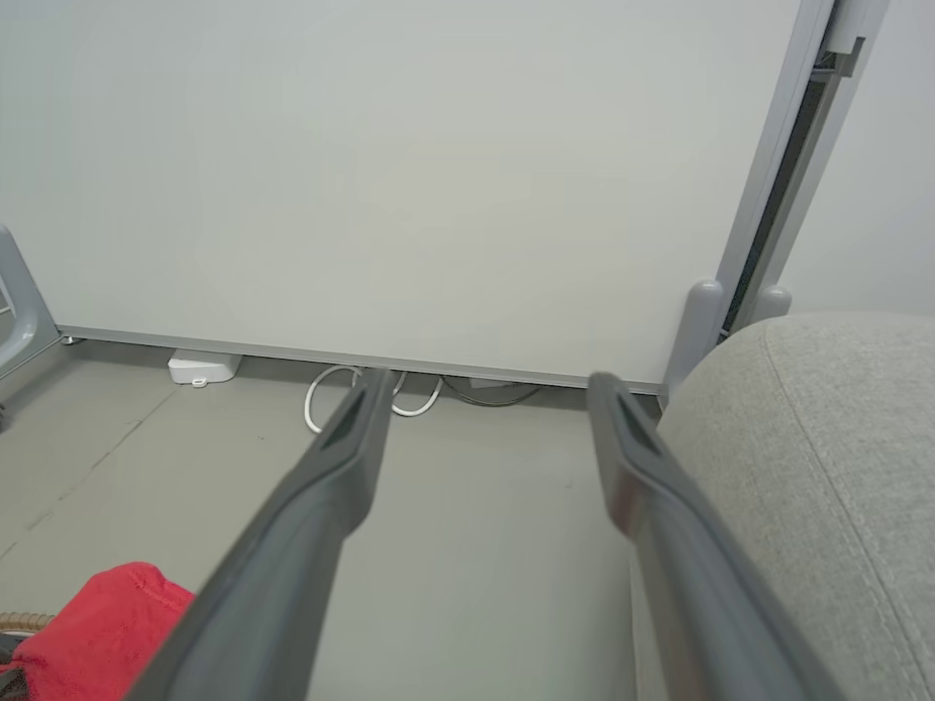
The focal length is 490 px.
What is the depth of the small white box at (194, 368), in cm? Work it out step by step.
Actual size ≈ 9.6 cm
Opposite edges: (169, 366), (234, 372)
Size in pixels = sqrt((234 - 169)^2 + (372 - 366)^2) = 65 px
Depth = focal length * actual size / size in pixels = 490 * 9.6 / 65 = 72.4 cm
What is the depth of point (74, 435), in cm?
66.0
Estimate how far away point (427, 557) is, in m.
0.543
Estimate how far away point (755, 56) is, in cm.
45.6
